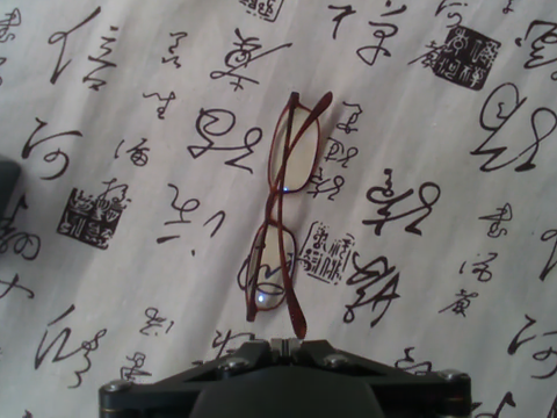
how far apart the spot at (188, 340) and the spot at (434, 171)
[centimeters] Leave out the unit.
17.0
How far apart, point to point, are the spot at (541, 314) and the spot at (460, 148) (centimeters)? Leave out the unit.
10.3
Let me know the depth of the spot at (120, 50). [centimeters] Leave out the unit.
29.7
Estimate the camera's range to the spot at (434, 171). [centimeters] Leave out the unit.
29.1
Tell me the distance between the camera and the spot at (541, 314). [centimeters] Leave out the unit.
29.1
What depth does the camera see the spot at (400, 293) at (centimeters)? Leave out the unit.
29.5
